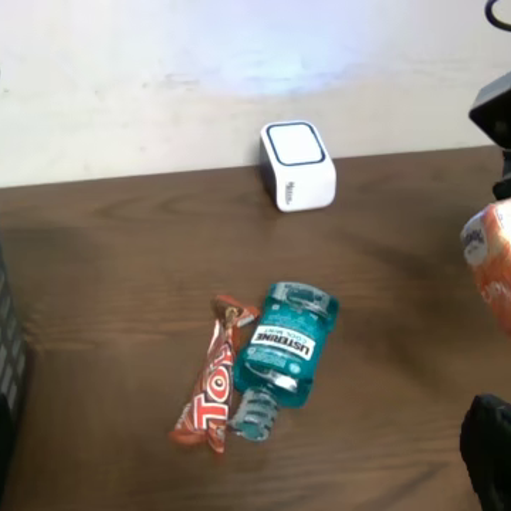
Planning a pinch grasp on the teal bottle: how wide is it? In centimetres, please.

6.5cm.

depth of the teal bottle
In centimetres, please.

41.6cm.

Camera distance of the red wrapper? In centimetres, please.

37.6cm.

